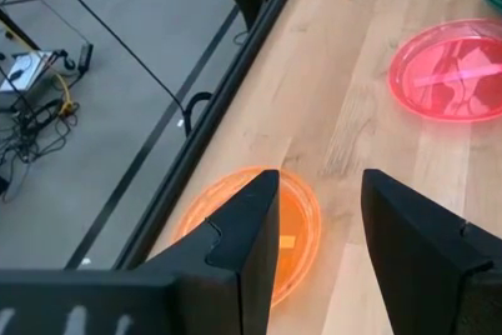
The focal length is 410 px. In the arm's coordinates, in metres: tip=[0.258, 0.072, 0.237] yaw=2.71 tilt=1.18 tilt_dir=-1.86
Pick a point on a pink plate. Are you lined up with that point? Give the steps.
Pink plate: pixel (467, 71)
Spot straight below the gripper: below the image
Gap right in the image ~ 0.123 m
Gap up in the image ~ 0.295 m
Image right, in the arm's axes = (cos(yaw), sin(yaw)) = (cos(2.71), sin(2.71)) = (-0.908, 0.418)
Image up, in the arm's axes = (-sin(yaw), cos(yaw)) = (-0.418, -0.908)
Move = gap right * image right + gap up * image up = 0.123 * (-0.908, 0.418) + 0.295 * (-0.418, -0.908) = (-0.235, -0.216) m
Target = tip + move = (0.258, 0.072) + (-0.235, -0.216) = (0.023, -0.144) m
Length of the move = sqrt((-0.235)**2 + (-0.216)**2) = 0.319 m
Lined up (within 0.02 m)? 0.319 >= 0.02, so no
